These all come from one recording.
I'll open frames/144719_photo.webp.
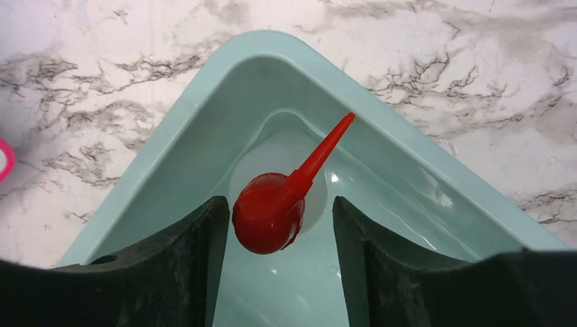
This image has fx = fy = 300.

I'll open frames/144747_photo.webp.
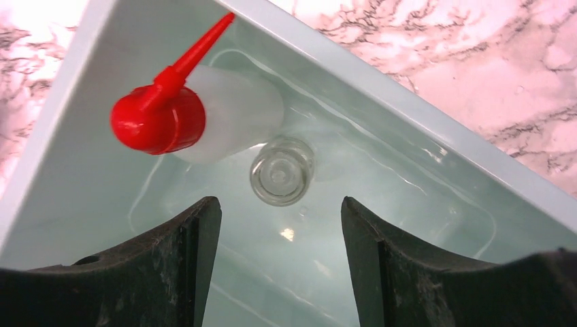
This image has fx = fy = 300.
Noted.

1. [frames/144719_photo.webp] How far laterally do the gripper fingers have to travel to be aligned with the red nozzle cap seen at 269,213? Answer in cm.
0.4 to the left
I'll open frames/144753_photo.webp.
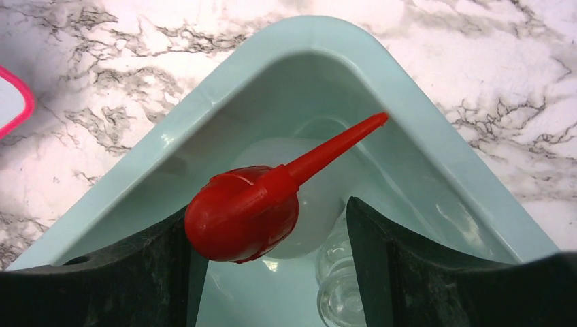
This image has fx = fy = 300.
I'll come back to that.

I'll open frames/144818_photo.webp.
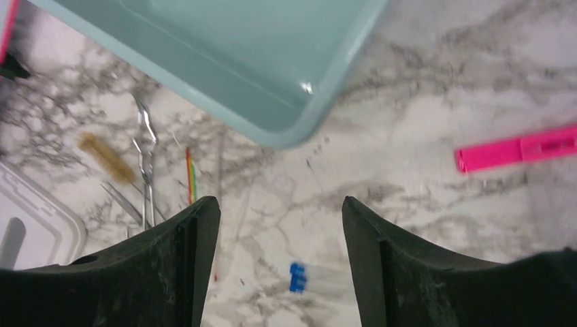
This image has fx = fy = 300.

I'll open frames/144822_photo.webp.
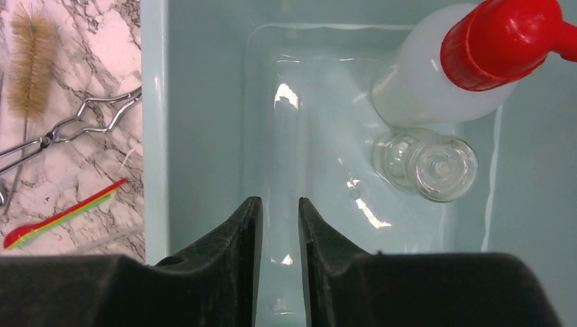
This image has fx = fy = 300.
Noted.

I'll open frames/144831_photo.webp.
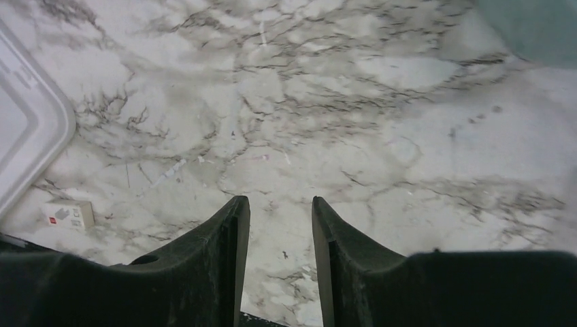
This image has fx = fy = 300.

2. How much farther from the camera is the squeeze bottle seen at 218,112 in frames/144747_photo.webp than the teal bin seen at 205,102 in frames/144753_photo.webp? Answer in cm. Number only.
6.7
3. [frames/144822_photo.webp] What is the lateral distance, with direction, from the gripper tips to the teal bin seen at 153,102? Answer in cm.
4.9 to the left
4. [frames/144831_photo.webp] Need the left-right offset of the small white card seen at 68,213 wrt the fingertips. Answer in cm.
25.7 to the left
